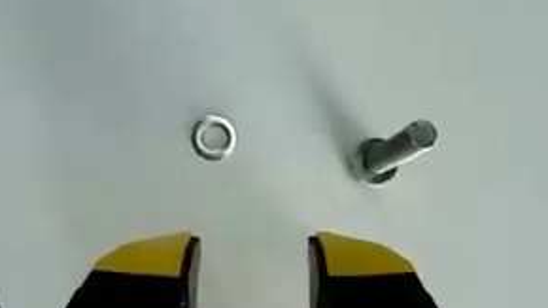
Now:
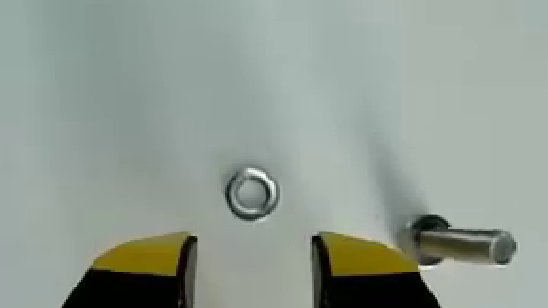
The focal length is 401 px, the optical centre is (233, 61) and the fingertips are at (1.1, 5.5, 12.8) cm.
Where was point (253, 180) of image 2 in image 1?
[214, 126]
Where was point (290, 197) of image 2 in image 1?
[247, 139]
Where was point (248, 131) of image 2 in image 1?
[206, 87]
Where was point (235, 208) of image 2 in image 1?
[200, 151]
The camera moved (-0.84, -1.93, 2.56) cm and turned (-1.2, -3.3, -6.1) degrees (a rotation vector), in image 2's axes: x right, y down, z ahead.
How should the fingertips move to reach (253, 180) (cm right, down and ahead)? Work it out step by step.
In image 1: (214, 126)
Lens distortion: small
Corrected for the turn = (214, 126) rotated by (1.2, 3.3, 6.1) degrees = (231, 116)
Shift in y = 116 - 180 = -64 px
Pixels from centre = 116 - 61 = 55 px
Depth = (focal length * move down - pixels from centre * move ahead) / shift = (401 * (-1.93) - 55 * 2.56) / (-64) = (-773.93 - 140.8) / (-64) = -914.73 / (-64) = 14.3 cm
Right of the camera ~ 0.7 cm
Down from the camera ~ 4.4 cm
From the fingertips = (right, down, depth) - fingertips = (0.7, 4.4, 14.3) - (1.1, 5.5, 12.8) = (-0.4, -1.1, 1.5) cm
Is that point where the fingertips would close? no
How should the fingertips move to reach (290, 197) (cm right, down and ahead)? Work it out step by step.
In image 1: (247, 139)
Lens distortion: too large to triangulate
Estimated depth ~ 14.2 cm
Right of the camera ~ 2.1 cm
Down from the camera ~ 5.0 cm
From the fingertips = (right, down, depth) - fingertips = (2.1, 5.0, 14.2) - (1.1, 5.5, 12.8) = (1.0, -0.5, 1.4) cm
Is that point where the fingertips would close? maybe
